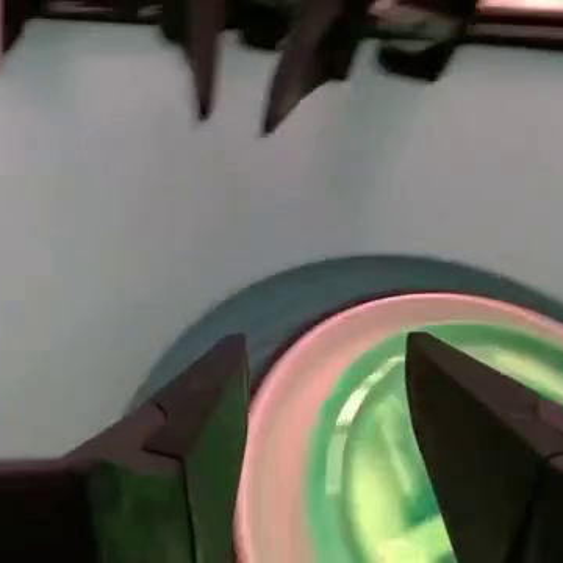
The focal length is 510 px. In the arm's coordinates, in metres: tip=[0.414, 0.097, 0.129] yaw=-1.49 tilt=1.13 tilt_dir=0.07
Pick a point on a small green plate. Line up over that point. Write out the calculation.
Small green plate: at (374, 516)
Where the gripper would land: (299, 532)
Error right in the picture: about 0.028 m
Error up in the picture: about 0.006 m
Picture right, in the arm's axes = (cos(yaw), sin(yaw)) = (cos(-1.49), sin(-1.49)) = (0.081, -0.997)
Picture up, in the arm's axes = (-sin(yaw), cos(yaw)) = (0.997, 0.081)
Move = error right * picture right + error up * picture up = 0.028 * (0.081, -0.997) + 0.006 * (0.997, 0.081) = (0.008, -0.027) m
Target = tip + move = (0.414, 0.097) + (0.008, -0.027) = (0.422, 0.070) m
Distance to move = sqrt(0.008^2 + (-0.027)^2) = 0.028 m
Lined up to begin with (within 0.02 m)? 0.028 >= 0.02, so no
